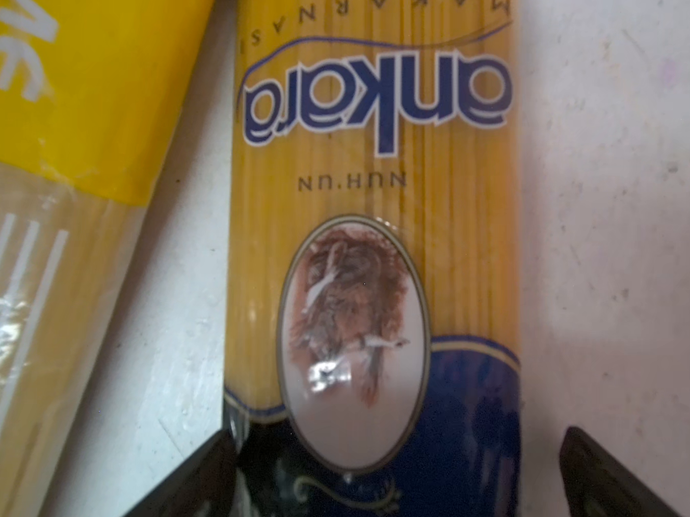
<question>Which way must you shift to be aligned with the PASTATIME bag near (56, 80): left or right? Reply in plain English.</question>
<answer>Easy: left.</answer>
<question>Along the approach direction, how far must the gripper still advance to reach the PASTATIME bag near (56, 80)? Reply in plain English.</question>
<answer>33 millimeters in the pointing direction.</answer>
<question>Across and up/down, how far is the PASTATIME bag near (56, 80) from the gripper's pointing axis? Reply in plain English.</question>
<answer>Go 88 millimeters to the left and 86 millimeters up.</answer>
